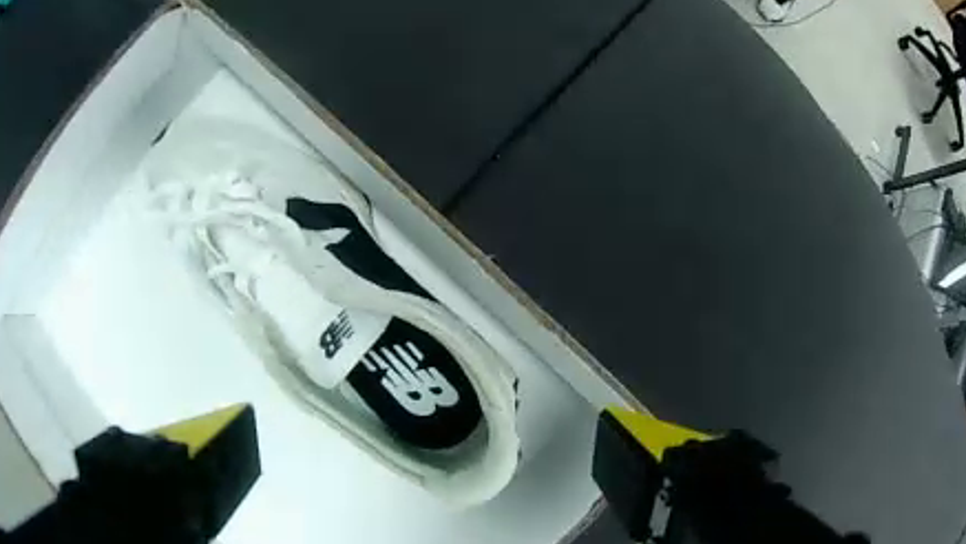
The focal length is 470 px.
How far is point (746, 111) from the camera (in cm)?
31.9
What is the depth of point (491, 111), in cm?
32.0
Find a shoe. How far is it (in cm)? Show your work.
Location: (275, 233)
Edges: (267, 368), (395, 259)
Span in the image = √((395 − 267)² + (368 − 259)²) = 168 px
True span ≈ 8.6 cm
Distance from the camera = focal length × true span / span in the image = 470 × 8.6 / 168 = 24.1 cm
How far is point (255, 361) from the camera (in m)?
0.303
